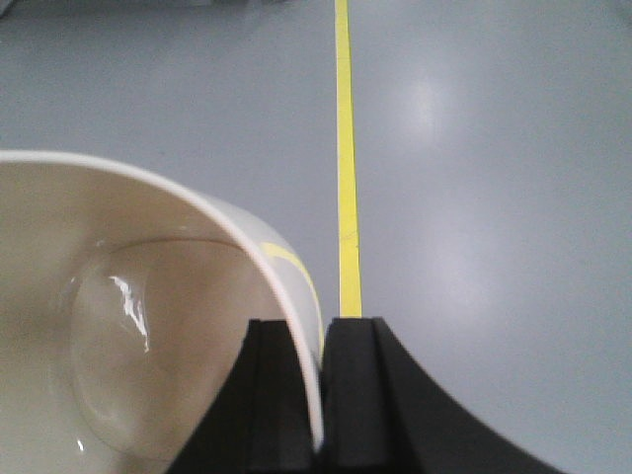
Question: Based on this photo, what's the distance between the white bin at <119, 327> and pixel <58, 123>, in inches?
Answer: 71.5 in

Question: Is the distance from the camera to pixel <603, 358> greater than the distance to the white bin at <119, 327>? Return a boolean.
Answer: true

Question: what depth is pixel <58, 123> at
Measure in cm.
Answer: 176.3 cm

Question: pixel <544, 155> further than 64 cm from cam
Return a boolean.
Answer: true

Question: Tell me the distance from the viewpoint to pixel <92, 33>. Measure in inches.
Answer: 85.3 in

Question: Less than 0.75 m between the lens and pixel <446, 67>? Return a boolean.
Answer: false

